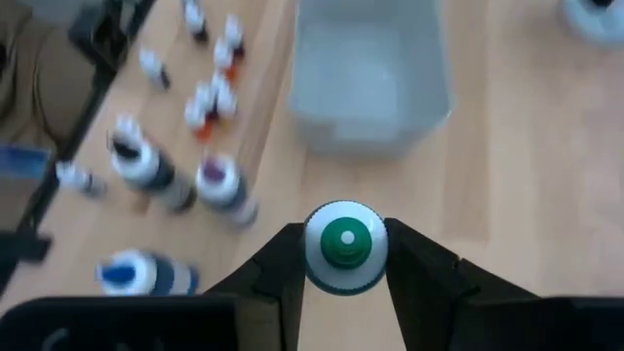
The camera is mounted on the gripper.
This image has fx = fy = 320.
I want to know how far point (x=563, y=274) is from the camera. No need to be exact. Tell me briefly.
=> It's about 29 centimetres away.
please estimate depth for point (x=418, y=93)
No need to be exact. Tell me briefly.
=> That's 32 centimetres.
camera to point (x=130, y=108) distance pls
No need to be exact. Tell me briefly.
=> Looks like 34 centimetres.
Which one is closer up, point (x=536, y=274) or point (x=597, y=157)? Tell me briefly.
=> I'd say point (x=536, y=274).
